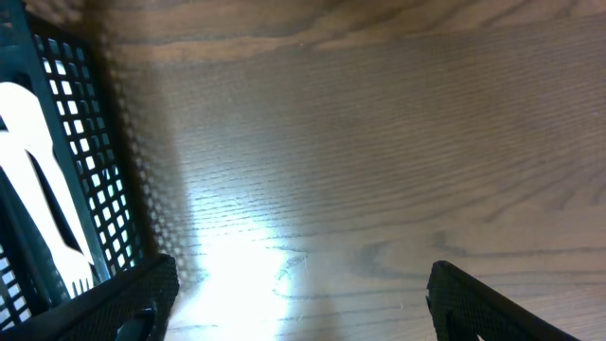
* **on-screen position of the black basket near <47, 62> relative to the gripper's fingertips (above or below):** Above.
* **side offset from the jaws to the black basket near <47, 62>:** Left by 0.14 m.
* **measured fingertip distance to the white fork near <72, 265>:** 0.26 m.
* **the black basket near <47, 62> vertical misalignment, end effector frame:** Up by 0.05 m.
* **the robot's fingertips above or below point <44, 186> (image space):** Below.
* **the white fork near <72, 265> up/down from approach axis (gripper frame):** Down by 0.11 m.
